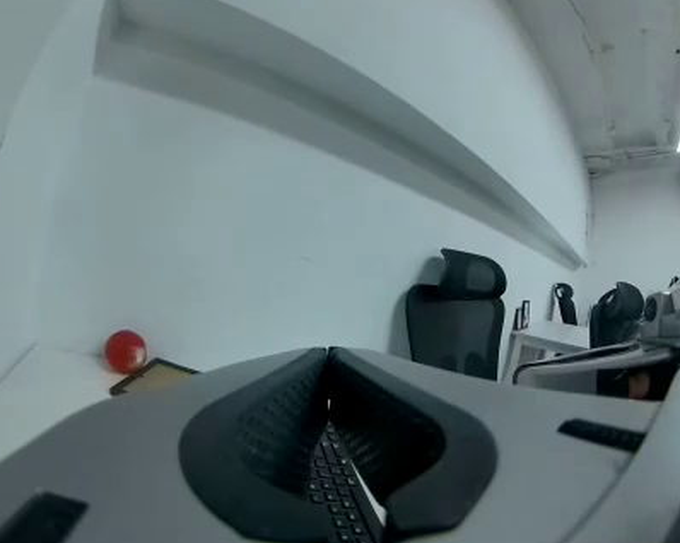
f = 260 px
<question>Who is nearer to the camera, point [192, 349] or point [282, 366]?</question>
<answer>Point [282, 366]</answer>
<question>Who is nearer to the camera, point [410, 410] or point [475, 186]?</question>
<answer>Point [410, 410]</answer>
<question>Who is nearer to the camera, point [414, 127] or point [140, 67]?</question>
<answer>Point [140, 67]</answer>
<question>Compute the depth of point [279, 227] in camera coordinates.</question>
<answer>61.9 cm</answer>
<question>How much distance lies between point [475, 186] and point [414, 127], point to point?</question>
<answer>61.3 cm</answer>
<question>In the actual world, point [192, 349] is how far from point [282, 366]?</question>
<answer>57.1 cm</answer>
